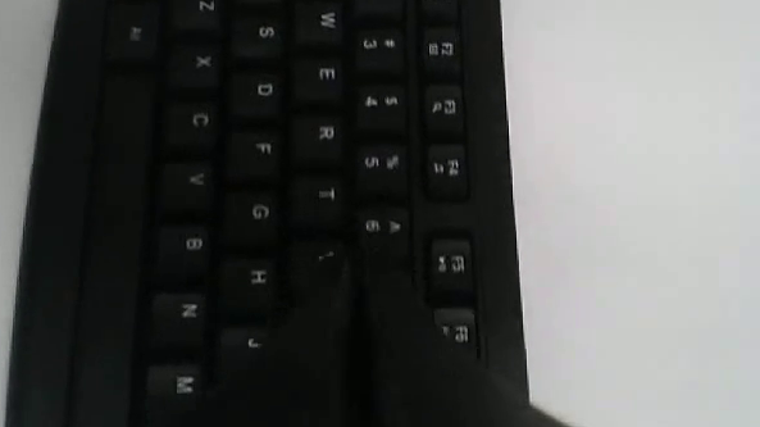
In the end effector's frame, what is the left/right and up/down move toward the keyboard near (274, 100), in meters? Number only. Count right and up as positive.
[-0.023, +0.024]

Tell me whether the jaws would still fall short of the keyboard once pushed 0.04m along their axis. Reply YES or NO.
YES

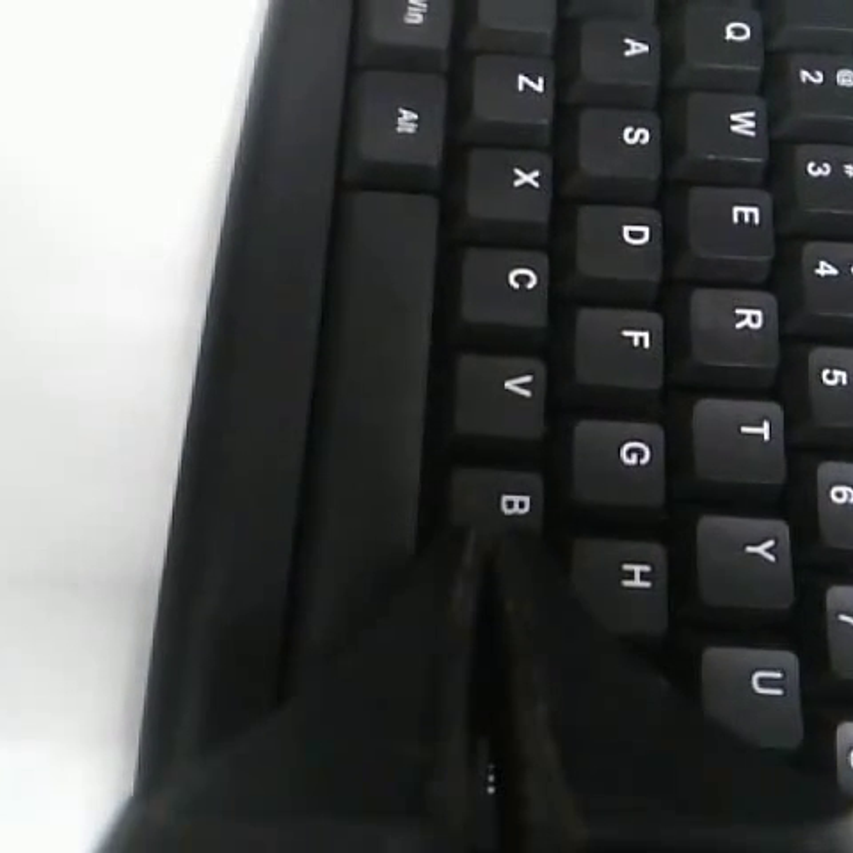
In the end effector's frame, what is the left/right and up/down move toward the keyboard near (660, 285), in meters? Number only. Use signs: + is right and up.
[+0.030, +0.038]

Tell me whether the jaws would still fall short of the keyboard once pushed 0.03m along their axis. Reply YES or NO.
YES

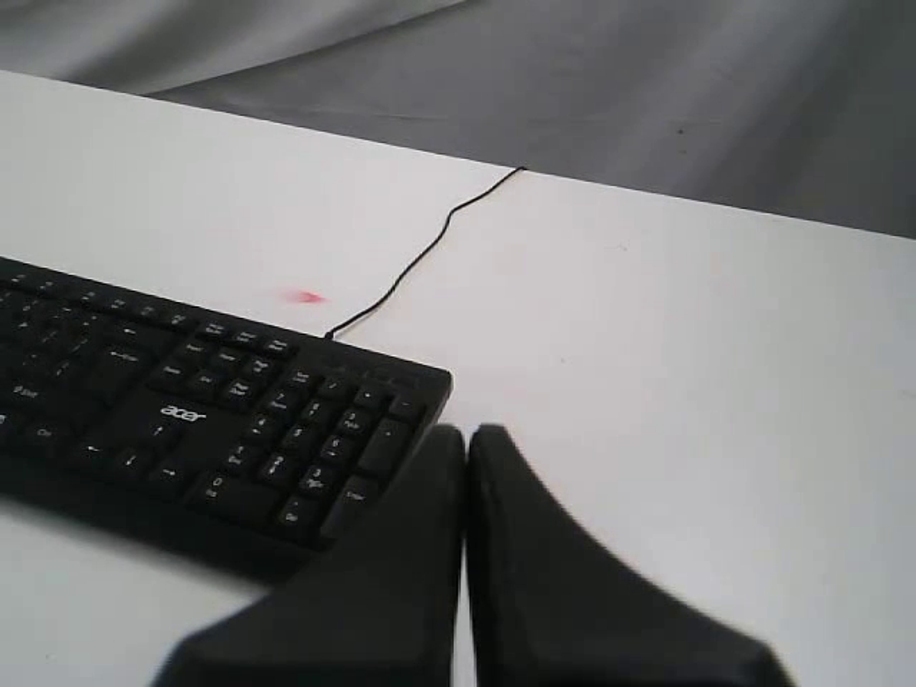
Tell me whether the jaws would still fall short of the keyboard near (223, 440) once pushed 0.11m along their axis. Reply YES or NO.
YES

